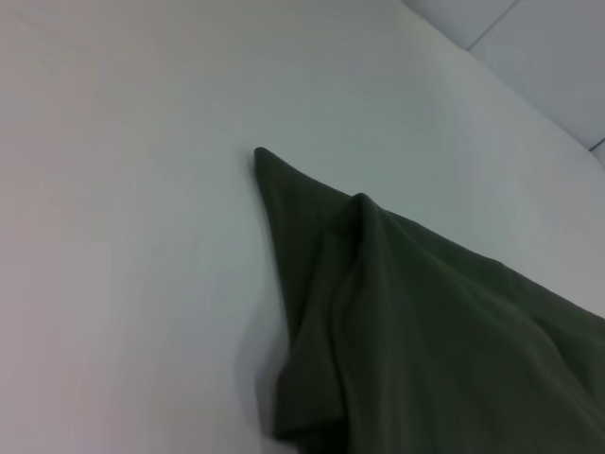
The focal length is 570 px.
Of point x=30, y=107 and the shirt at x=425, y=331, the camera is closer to point x=30, y=107.
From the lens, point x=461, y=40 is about 35 in away.
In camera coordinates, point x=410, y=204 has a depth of 17 in.
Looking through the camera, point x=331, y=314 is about 11 in away.
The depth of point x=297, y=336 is 10 in.
